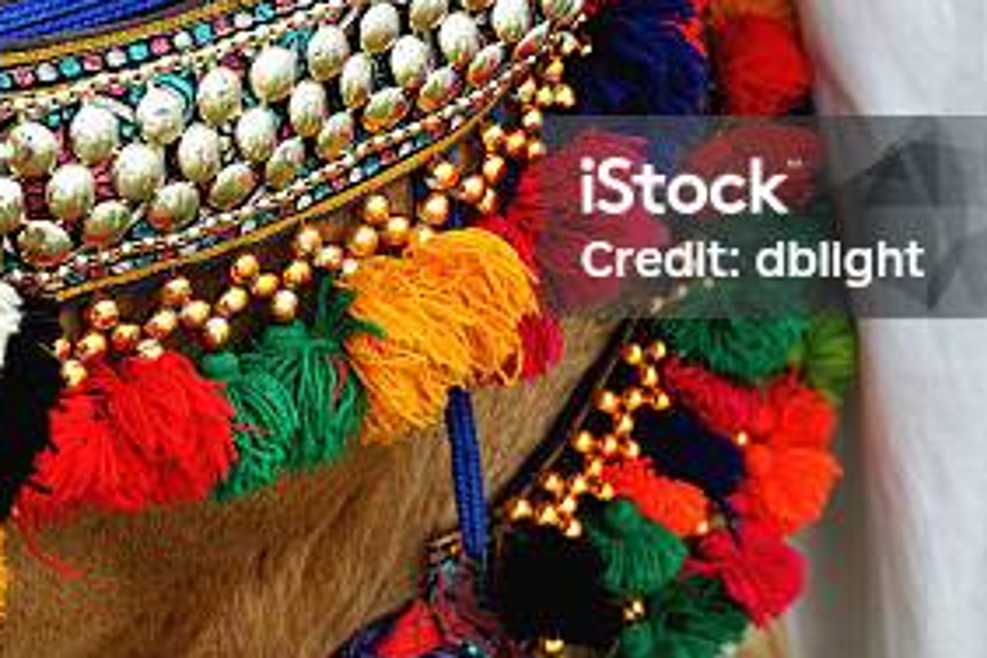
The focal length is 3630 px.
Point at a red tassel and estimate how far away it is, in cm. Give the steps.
Position in the image: (131, 442)
Edge pixels: (19, 502), (225, 397)
Apparent span = √((225 − 19)² + (502 − 397)²) = 231 px
Real span ≈ 6.2 cm
Distance = focal length × real span / apparent span = 3630 × 6.2 / 231 = 97.4 cm
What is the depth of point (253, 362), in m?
1.011
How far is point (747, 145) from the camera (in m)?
1.208
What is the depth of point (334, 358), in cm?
102.3
